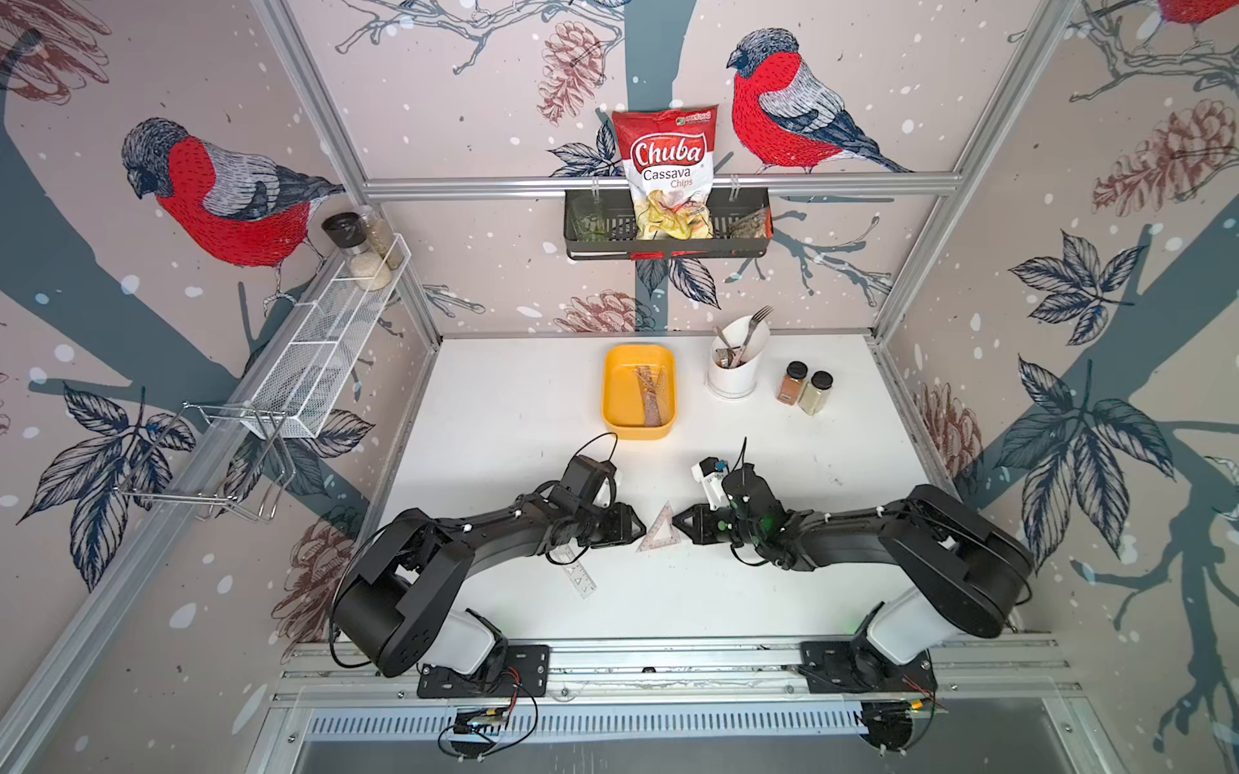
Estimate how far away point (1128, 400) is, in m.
0.652
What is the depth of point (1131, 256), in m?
0.639
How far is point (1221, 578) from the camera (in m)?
0.554
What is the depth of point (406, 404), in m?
1.149
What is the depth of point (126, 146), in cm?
54.2
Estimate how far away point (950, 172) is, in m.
0.943
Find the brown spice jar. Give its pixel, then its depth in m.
(793, 381), 1.033 m
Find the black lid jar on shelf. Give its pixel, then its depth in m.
(348, 230), 0.788 m
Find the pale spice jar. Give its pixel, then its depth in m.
(812, 400), 1.036 m
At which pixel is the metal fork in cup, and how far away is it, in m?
(757, 317), 1.019 m
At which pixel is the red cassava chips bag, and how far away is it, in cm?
(668, 154), 81.7 cm
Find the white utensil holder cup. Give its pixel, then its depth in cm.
(736, 352), 107.0 cm
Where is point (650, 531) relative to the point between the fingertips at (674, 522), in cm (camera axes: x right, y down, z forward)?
-4.4, 2.1, 0.8
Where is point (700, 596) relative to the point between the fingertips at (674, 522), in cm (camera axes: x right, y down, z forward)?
4.1, 11.2, -6.2
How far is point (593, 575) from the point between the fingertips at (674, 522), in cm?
17.5
